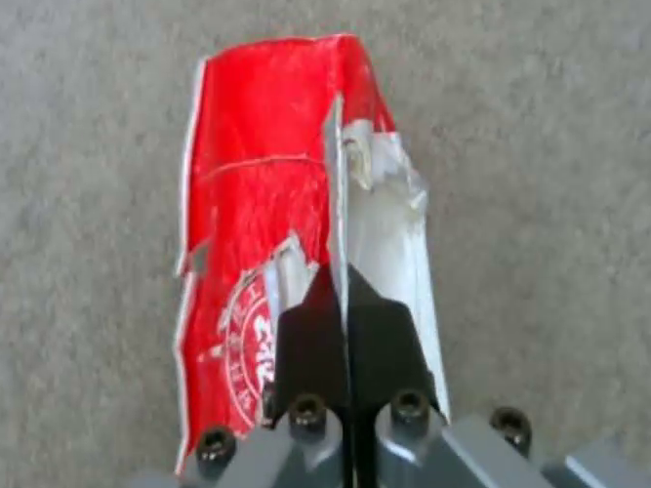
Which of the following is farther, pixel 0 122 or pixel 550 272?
pixel 0 122

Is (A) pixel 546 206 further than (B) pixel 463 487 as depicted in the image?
Yes

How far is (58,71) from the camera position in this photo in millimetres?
240

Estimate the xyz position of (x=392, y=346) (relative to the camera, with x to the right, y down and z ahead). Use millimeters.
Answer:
(15, 17, 107)

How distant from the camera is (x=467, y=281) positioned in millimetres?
192

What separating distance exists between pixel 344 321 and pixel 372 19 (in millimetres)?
148

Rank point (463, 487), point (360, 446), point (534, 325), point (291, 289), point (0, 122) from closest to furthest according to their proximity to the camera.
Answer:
point (463, 487) → point (360, 446) → point (291, 289) → point (534, 325) → point (0, 122)

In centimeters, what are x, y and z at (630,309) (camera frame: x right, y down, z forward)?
(11.3, 1.8, 18.4)

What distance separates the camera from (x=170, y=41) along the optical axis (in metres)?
0.237

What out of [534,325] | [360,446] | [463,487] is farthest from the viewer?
[534,325]

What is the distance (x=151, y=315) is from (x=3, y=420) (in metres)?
0.069

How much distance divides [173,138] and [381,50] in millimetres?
101

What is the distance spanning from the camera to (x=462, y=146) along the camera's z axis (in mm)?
207

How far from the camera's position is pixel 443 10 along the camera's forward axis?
8.92 inches

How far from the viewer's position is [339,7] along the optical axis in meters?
0.233

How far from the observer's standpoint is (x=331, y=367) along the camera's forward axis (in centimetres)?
10.3

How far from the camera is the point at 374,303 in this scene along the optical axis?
119 millimetres

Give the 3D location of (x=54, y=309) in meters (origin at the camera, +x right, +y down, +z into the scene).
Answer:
(-0.119, 0.022, 0.205)

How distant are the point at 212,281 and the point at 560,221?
0.136 metres

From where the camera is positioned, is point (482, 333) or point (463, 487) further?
point (482, 333)

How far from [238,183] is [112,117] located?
0.315ft

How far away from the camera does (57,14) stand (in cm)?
25.0

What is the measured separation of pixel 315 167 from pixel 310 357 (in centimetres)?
6.9
